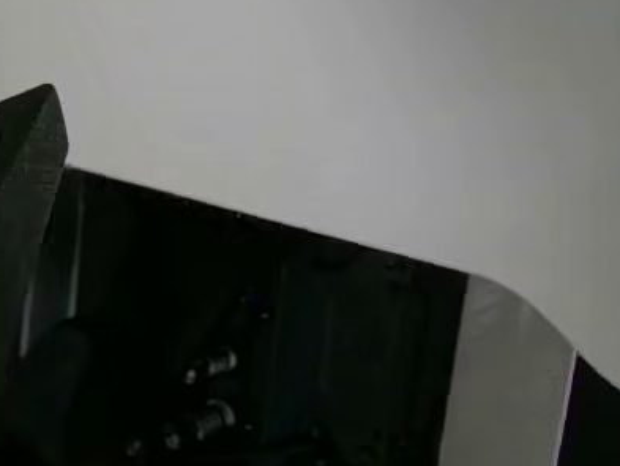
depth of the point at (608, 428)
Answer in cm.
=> 36.1 centimeters
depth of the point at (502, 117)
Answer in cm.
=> 29.8 centimeters
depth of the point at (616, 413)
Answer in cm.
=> 35.9 centimeters
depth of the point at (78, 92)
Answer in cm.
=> 38.2 centimeters
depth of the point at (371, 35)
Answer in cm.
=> 31.6 centimeters
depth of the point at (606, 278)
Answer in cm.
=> 28.9 centimeters
